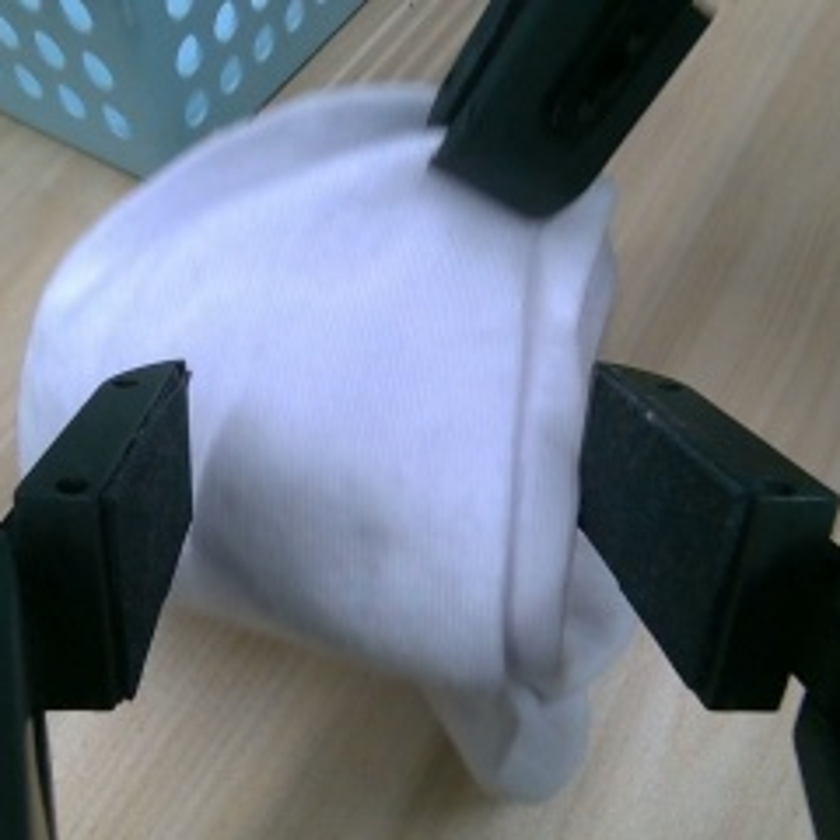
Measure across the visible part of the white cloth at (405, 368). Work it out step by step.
Physical size ~ 6.9 cm
Endpoints: (254, 624), (501, 208)
Apparent size = sqrt((501 - 254)**2 + (624 - 208)**2) = 484 px
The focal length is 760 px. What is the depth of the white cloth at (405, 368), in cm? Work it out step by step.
Distance from the camera = focal length * physical size / apparent size = 760 * 6.9 / 484 = 10.8 cm
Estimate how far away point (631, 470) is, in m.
0.09
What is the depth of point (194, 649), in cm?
15.4
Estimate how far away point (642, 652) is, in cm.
15.3
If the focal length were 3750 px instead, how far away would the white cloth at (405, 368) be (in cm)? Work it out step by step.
Distance from the camera = focal length * physical size / apparent size = 3750 * 6.9 / 484 = 53.5 cm
